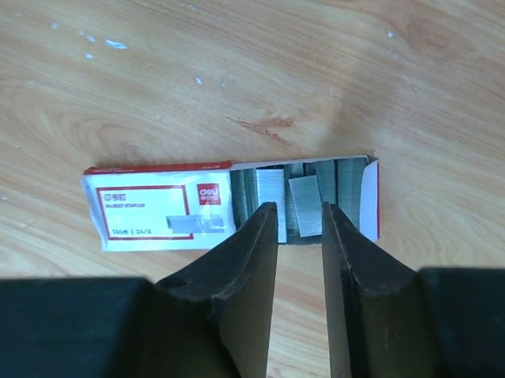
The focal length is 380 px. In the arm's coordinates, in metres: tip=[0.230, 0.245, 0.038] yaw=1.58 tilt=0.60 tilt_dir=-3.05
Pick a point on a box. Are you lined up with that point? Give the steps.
Box: at (165, 208)
Where the gripper would land if lowered straight down: (288, 198)
Error right in the picture ≈ -0.055 m
Error up in the picture ≈ -0.004 m
Picture right, in the arm's axes = (cos(yaw), sin(yaw)) = (cos(1.58), sin(1.58)) = (-0.009, 1.000)
Picture up, in the arm's axes = (-sin(yaw), cos(yaw)) = (-1.000, -0.009)
Move = error right · picture right + error up · picture up = -0.055 · (-0.009, 1.000) + (-0.004) · (-1.000, -0.009) = (0.004, -0.055) m
Goal = tip + move = (0.230, 0.245) + (0.004, -0.055) = (0.234, 0.190) m
Length of the move = √(0.004² + (-0.055)²) = 0.055 m
Lined up (within 0.02 m)? 0.055 ≥ 0.02, so no
